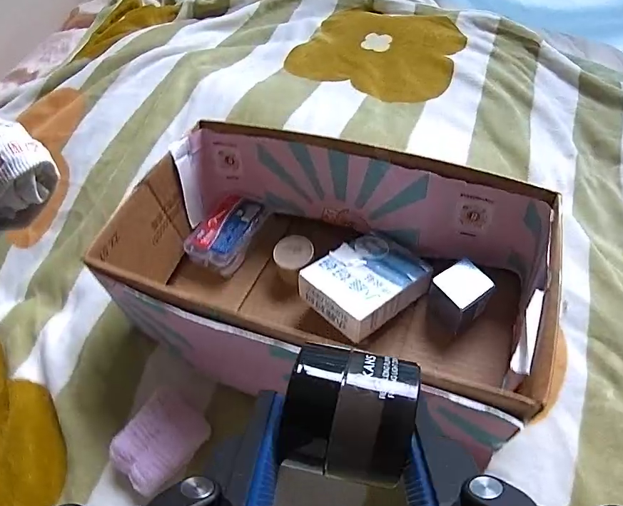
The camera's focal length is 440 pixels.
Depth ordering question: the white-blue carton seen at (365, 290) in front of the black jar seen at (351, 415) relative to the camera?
nope

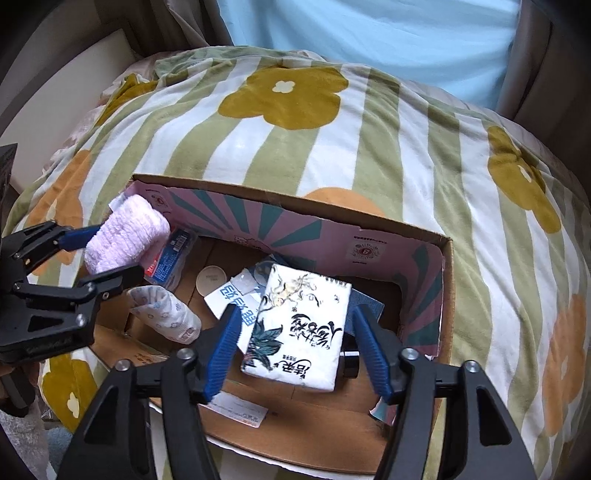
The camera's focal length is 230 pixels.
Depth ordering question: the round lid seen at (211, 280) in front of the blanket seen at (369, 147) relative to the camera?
yep

